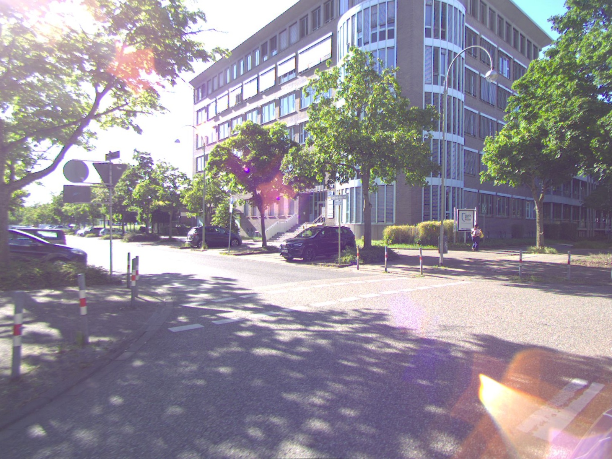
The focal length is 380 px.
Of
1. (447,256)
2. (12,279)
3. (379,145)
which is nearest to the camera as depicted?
(12,279)

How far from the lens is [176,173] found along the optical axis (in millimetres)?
36869

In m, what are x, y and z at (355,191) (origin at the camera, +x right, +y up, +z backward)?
(4.18, 3.08, -31.64)

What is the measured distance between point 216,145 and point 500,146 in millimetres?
15881

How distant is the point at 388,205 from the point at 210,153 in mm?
14310

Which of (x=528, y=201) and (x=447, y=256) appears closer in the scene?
(x=447, y=256)

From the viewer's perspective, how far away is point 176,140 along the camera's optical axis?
24.9 m

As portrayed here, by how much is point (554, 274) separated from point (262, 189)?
1633 cm

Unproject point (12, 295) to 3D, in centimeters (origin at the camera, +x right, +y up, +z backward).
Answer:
(-600, -130, -785)

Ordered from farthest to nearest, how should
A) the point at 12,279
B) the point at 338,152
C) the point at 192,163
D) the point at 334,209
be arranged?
the point at 192,163 → the point at 334,209 → the point at 338,152 → the point at 12,279

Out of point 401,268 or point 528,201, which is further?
point 528,201

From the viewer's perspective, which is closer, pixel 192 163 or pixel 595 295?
pixel 595 295

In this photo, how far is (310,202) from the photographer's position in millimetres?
40306

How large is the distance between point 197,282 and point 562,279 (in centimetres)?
1089

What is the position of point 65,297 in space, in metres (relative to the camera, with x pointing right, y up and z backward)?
(-4.95, -1.34, -7.89)

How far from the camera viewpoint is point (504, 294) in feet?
28.9

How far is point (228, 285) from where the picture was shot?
989 cm

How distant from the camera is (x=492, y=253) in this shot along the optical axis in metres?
19.7

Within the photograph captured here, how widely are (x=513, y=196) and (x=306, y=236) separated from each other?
103 feet

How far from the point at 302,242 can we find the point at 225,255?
6104 millimetres

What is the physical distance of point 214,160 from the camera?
22118 mm

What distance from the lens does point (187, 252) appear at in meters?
23.7

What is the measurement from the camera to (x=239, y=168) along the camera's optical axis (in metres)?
23.8
